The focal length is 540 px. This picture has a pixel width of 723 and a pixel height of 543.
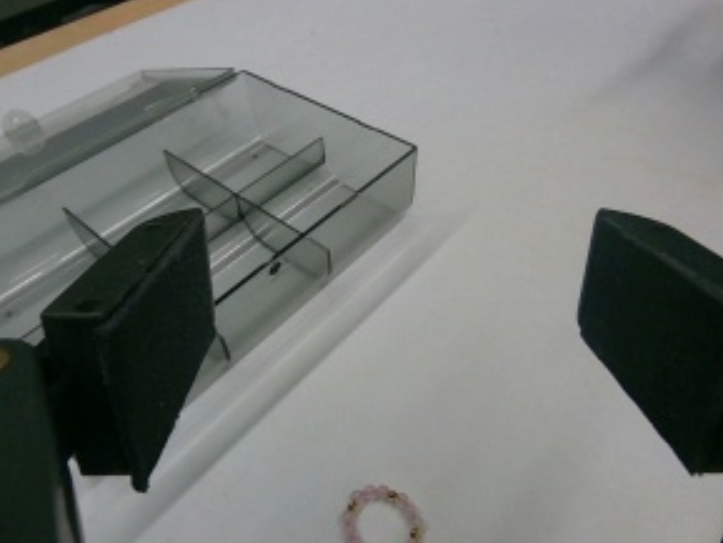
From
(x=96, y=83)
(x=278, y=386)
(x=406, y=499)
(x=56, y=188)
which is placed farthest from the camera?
(x=96, y=83)

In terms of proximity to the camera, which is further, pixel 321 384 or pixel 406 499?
pixel 321 384

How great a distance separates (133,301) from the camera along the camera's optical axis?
3.00 inches

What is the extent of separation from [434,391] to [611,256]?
13.1cm

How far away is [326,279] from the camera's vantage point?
0.251 meters

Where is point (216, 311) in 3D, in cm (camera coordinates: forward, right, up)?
(19.3, -5.1, -1.4)

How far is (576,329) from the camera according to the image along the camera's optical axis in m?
0.233

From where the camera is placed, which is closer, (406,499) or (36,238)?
(406,499)

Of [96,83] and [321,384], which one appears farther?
[96,83]

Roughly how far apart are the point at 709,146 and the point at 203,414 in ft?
1.032

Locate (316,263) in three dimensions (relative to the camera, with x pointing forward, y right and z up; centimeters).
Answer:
(23.2, -1.9, 0.3)

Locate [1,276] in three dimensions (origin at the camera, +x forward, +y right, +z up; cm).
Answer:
(25.2, -16.9, -0.2)

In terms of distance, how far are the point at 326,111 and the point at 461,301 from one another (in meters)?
0.117

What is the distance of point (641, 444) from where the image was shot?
198mm

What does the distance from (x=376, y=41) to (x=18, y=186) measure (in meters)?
0.285

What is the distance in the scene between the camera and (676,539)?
0.176 meters

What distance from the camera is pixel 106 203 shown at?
281 millimetres

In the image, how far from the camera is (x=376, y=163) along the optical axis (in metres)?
0.272

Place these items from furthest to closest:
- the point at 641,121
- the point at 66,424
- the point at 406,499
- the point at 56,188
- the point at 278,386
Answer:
the point at 641,121, the point at 56,188, the point at 278,386, the point at 406,499, the point at 66,424

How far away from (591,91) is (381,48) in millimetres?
157

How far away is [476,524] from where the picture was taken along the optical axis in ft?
0.596

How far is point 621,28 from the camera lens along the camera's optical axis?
1.390 ft

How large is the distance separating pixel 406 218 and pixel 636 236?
7.72 inches
